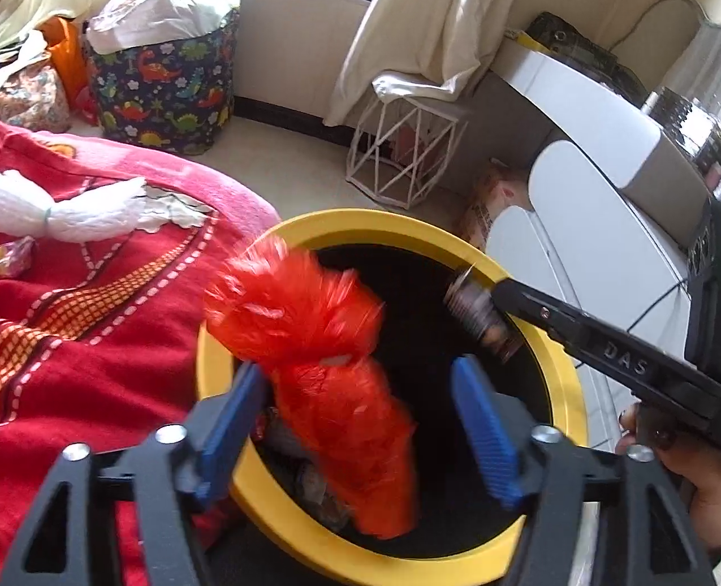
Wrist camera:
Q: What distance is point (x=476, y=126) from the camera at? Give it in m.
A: Close to 1.208m.
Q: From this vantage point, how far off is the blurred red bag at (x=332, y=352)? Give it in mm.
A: The camera is 126mm from the blurred red bag at (x=332, y=352).
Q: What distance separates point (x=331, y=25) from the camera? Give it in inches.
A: It's roughly 39.5in from the lens.
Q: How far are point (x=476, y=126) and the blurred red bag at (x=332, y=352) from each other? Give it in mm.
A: 1357mm
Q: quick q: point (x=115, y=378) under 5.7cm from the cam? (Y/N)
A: N
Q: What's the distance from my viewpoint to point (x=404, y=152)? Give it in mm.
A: Somewhere near 1300mm.
